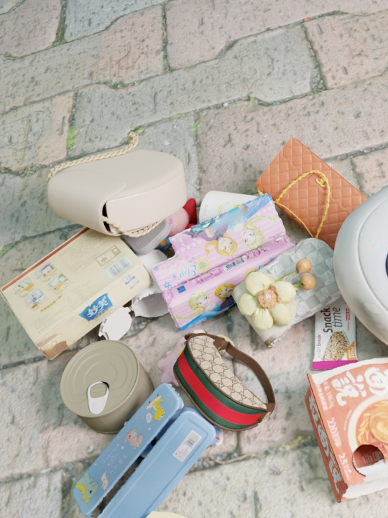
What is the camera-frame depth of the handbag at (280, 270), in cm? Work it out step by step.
Edge pixels: (237, 301), (322, 240)
True size parallel to the image plane: about 15.8 cm
Size in pixels = sqrt((322 - 237)^2 + (301 - 240)^2) = 105 px
Focal length: about 660 px
Distance from the camera = focal length * true size / size in pixels = 660 * 15.8 / 105 = 99.3 cm
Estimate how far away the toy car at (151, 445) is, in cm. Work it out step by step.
Edge pixels: (140, 454), (223, 440)
True size parallel to the image plane: about 12.4 cm
Size in pixels = sqrt((223 - 140)^2 + (454 - 440)^2) = 84 px
Distance from the camera = focal length * true size / size in pixels = 660 * 12.4 / 84 = 97.4 cm
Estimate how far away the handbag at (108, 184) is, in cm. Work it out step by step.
Edge pixels: (46, 187), (186, 187)
True size parallel to the image plane: about 23.6 cm
Size in pixels = 186 - 46 = 140 px
Distance from the camera = focal length * true size / size in pixels = 660 * 23.6 / 140 = 111.3 cm
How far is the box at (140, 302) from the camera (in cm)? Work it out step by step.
Edge pixels: (164, 253), (115, 340)
True size parallel to the image plane: about 16.9 cm
Size in pixels = sqrt((164 - 115)^2 + (340 - 253)^2) = 100 px
Distance from the camera = focal length * true size / size in pixels = 660 * 16.9 / 100 = 111.5 cm
